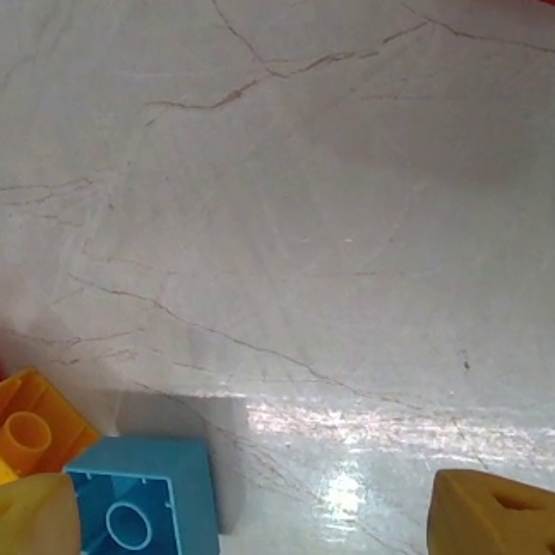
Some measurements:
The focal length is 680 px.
If the blue lego at (143,514) is pushed straight away from the yellow lego at (0,442), which way does the blue lego at (143,514) slide in the image, left or right? -> Right.
Sweeping the blue lego at (143,514) away from the yellow lego at (0,442) means moving it which way in the image, right or left? -> Right.
